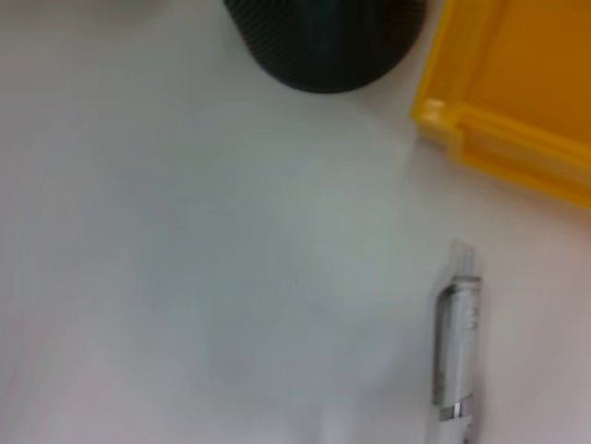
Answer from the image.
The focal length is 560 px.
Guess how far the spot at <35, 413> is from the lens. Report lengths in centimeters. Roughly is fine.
24cm or so.
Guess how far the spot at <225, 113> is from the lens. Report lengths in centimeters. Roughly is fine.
24cm or so.
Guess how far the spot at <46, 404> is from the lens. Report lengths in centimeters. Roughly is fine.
24cm or so.
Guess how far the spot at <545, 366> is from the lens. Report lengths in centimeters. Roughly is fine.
21cm or so.
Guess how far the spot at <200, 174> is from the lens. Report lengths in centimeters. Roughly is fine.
24cm or so.
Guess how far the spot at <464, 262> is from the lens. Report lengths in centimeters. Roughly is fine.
22cm or so.
